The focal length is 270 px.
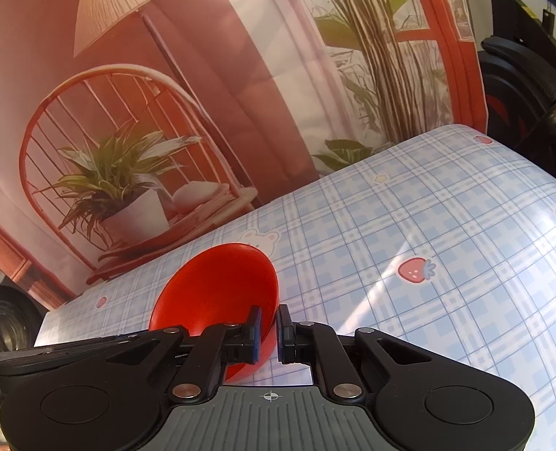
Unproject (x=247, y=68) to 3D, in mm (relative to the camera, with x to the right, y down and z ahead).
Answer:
(-41, -228, 347)

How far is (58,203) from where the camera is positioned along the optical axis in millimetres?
406

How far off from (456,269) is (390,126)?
0.33 metres

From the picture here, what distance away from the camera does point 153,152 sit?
1.308ft

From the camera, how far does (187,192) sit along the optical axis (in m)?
0.46

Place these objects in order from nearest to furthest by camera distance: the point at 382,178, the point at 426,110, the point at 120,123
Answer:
the point at 382,178 < the point at 120,123 < the point at 426,110

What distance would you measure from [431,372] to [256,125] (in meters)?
0.41

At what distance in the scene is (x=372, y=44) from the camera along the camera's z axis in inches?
13.04

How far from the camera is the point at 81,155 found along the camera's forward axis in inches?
14.41

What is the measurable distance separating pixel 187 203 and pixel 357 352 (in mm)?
439

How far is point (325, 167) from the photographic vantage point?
470mm

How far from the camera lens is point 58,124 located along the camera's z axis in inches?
12.55

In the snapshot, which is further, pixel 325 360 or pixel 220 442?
pixel 325 360

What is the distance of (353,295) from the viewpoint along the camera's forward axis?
0.684 feet

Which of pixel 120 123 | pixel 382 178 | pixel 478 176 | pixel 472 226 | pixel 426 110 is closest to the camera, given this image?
pixel 472 226

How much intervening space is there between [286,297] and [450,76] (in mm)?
456

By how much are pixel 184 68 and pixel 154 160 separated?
0.522 ft

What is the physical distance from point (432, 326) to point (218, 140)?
1.261 feet

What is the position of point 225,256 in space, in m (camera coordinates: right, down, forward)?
(-0.038, 0.022, 0.195)

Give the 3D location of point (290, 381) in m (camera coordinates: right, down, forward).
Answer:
(0.010, 0.114, 0.178)

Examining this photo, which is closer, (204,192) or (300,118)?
(300,118)

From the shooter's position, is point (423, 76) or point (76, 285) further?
point (76, 285)

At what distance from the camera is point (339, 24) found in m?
0.31
